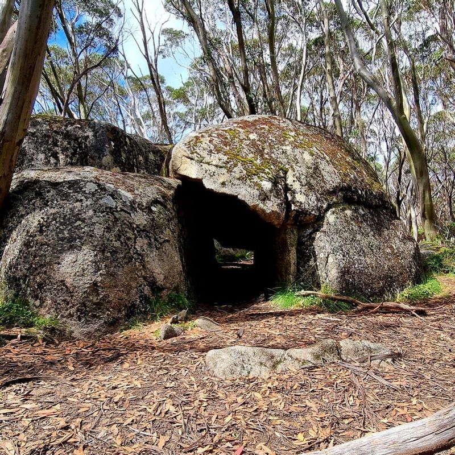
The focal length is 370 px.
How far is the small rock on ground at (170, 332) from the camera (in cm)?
387.7
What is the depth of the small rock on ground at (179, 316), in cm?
426.6
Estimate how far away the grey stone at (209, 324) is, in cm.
420.7
